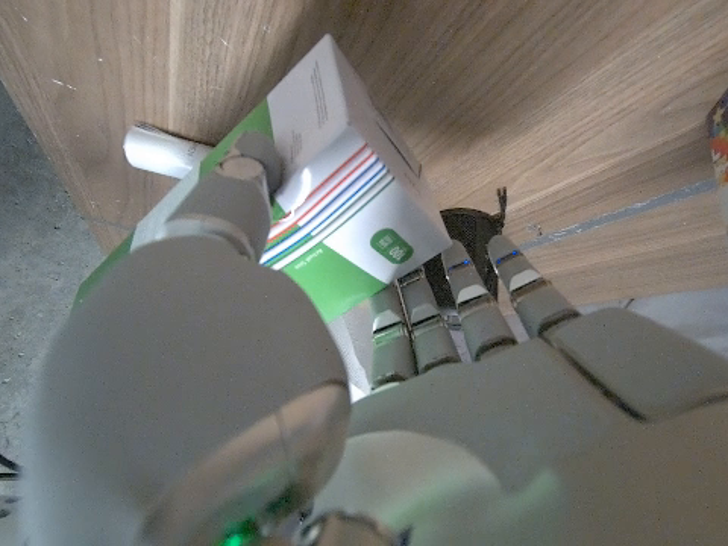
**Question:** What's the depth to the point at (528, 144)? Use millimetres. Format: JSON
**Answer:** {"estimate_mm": 234}

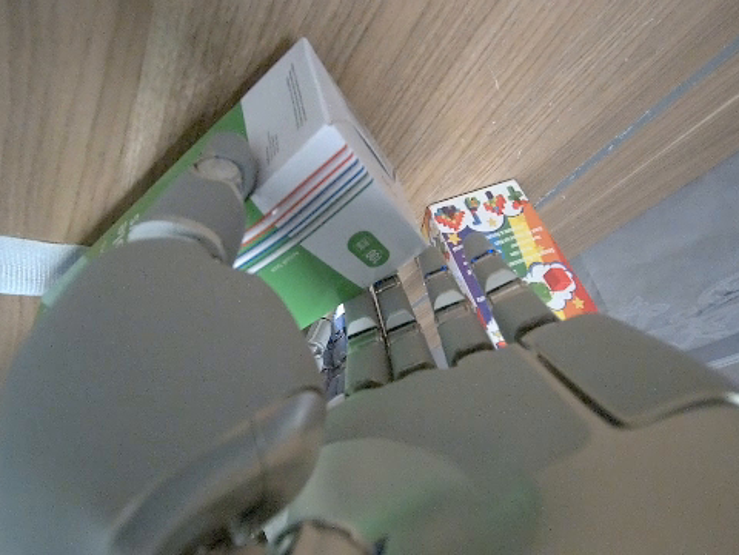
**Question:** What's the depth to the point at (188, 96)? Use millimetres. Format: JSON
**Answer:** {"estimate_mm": 155}

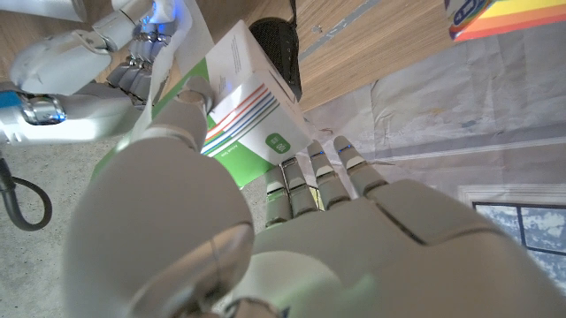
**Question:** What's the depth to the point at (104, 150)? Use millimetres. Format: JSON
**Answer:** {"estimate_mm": 612}

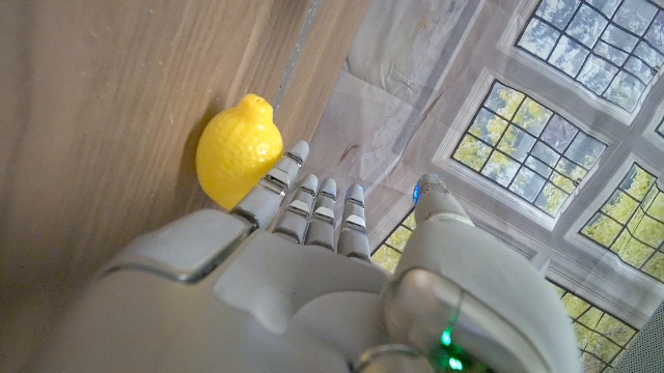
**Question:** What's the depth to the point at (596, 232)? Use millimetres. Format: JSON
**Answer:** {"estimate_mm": 501}

